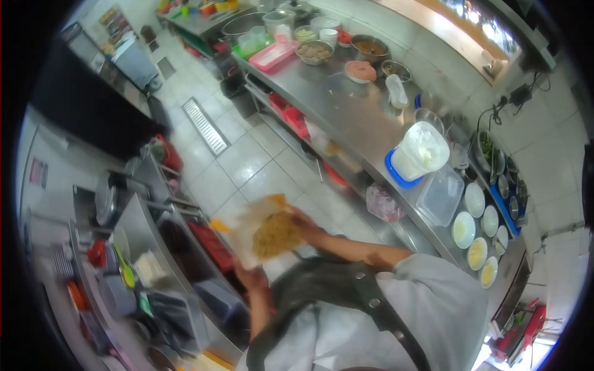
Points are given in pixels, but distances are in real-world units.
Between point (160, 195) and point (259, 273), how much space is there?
1.084 metres

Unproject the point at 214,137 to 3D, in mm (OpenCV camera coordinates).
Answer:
(-1002, -537, 1814)

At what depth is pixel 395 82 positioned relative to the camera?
0.716 m

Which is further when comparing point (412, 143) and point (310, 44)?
point (310, 44)

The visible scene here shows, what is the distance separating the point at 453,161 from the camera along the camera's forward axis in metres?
0.648

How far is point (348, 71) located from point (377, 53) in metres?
0.266

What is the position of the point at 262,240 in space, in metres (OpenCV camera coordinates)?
(-0.137, 0.159, 0.547)

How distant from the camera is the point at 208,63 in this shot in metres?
1.536

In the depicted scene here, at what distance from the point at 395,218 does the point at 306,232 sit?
630mm

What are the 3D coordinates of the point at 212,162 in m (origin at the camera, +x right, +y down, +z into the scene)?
(-0.956, -0.250, 1.731)

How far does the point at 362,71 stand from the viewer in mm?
757

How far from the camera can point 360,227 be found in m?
1.432

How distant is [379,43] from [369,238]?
1.321m

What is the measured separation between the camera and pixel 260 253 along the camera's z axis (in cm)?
54.2

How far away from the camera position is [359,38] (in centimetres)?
78.1

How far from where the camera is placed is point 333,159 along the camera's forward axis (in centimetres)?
106.0

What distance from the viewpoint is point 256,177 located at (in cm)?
169.6

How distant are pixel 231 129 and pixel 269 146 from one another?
1.607ft

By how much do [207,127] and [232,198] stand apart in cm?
90.1
